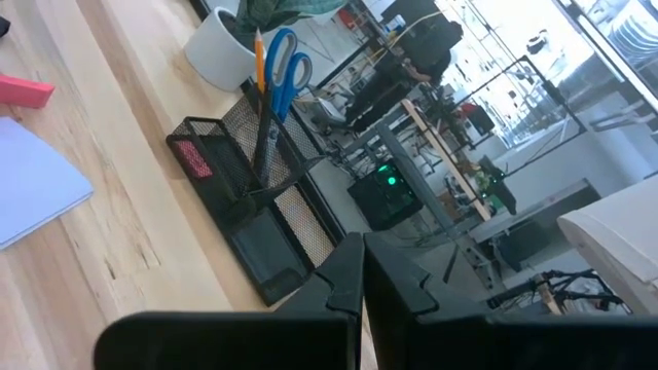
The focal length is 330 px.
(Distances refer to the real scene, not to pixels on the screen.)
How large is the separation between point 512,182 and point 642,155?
3.960 ft

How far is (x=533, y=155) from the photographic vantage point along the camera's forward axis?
316.1cm

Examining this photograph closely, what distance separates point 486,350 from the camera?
37 millimetres

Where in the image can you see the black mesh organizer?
[247,195]

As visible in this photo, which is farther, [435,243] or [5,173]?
[435,243]

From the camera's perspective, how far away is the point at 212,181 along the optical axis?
0.335 m

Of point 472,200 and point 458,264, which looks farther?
point 458,264

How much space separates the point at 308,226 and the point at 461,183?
100.15 inches

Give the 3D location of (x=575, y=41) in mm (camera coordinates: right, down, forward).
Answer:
(2382, -1412, 3209)

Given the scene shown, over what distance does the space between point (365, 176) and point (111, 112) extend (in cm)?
264.2

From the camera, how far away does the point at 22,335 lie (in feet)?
0.591

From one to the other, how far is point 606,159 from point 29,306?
4583 millimetres

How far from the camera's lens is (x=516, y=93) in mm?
3225

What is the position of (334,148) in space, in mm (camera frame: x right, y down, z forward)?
(43, -367, 3206)

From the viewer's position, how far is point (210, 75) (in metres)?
0.474

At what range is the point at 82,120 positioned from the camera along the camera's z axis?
0.284m

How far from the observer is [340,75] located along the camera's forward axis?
349.4 cm
